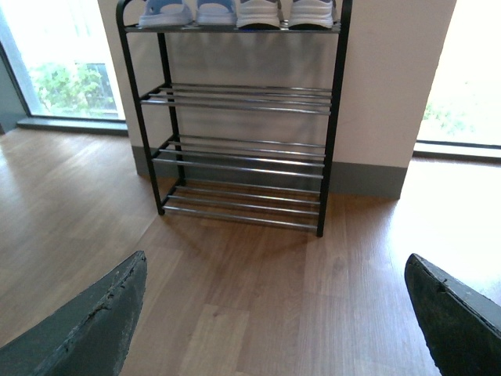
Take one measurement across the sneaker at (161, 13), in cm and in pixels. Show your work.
Real span ≈ 10.5 cm
Edges: (143, 13), (191, 13)
Apparent span = 191 - 143 = 48 px
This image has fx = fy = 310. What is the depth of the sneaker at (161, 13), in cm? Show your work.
Distance = focal length * real span / apparent span = 310 * 10.5 / 48 = 67.8 cm
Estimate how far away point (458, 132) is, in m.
1.183
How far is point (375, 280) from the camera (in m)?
0.742
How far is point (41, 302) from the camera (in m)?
0.727
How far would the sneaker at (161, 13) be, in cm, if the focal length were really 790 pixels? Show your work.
Distance = focal length * real span / apparent span = 790 * 10.5 / 48 = 172.8 cm
